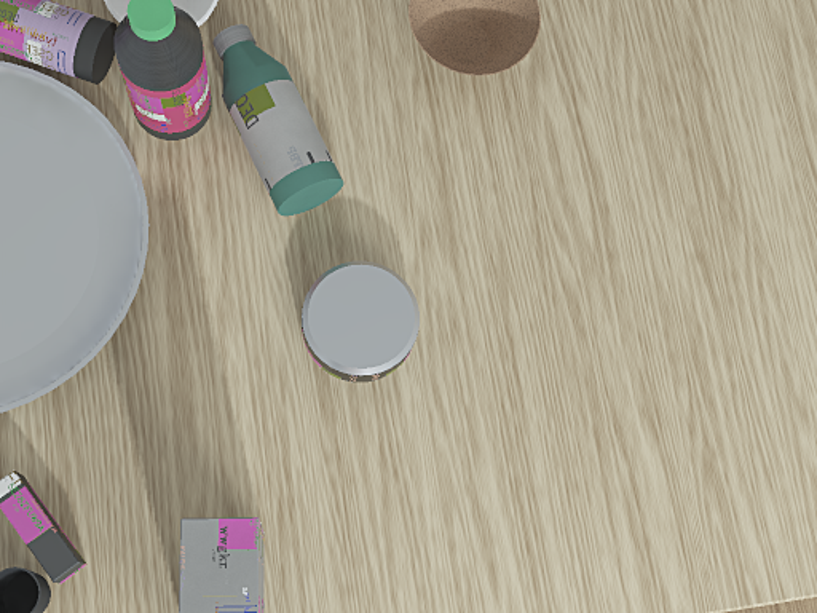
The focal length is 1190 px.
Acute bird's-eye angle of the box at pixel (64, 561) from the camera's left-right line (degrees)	52°
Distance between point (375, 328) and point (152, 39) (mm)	250 mm
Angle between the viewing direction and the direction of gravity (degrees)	16°
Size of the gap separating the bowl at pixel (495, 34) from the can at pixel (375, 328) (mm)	157 mm
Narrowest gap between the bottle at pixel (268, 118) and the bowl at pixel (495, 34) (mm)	97 mm
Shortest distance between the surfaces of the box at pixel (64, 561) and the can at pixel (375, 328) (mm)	211 mm
